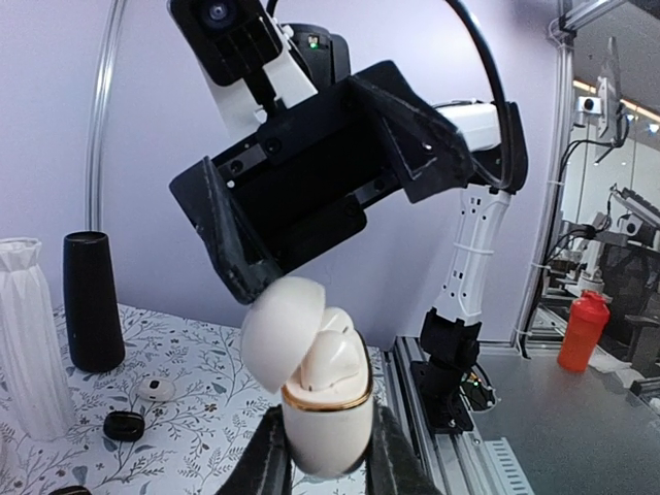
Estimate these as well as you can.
From the camera, how far is the spot at (374, 460)? Tell me briefly.
Approximately 66 mm.
Would you say the spot at (64, 94) lies more than 260 mm from where the camera is? (Y/N)
Y
What's the distance to the spot at (612, 367) from the camera position? Answer in a sentence.
It's roughly 595 mm from the lens.
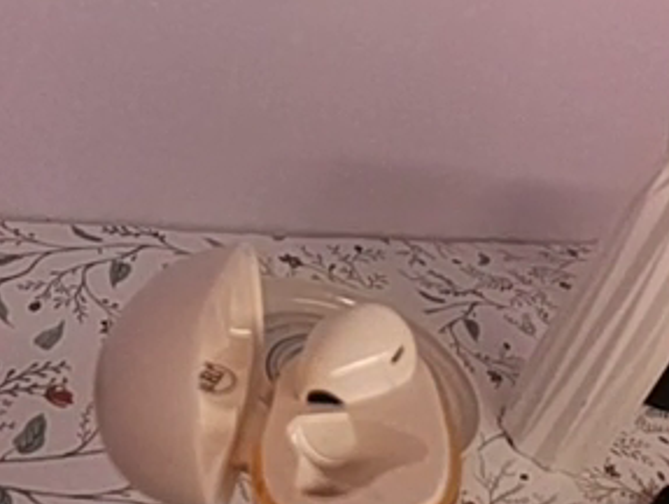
From the camera, how far is the spot at (36, 124)? Tell me briefly.
Approximately 506 mm.
Would you say the spot at (208, 208) lies more than 400 mm from where the camera is? (Y/N)
Y
What's the distance to the spot at (579, 304) from the camera position? Answer in a sentence.
It's roughly 477 mm from the lens.
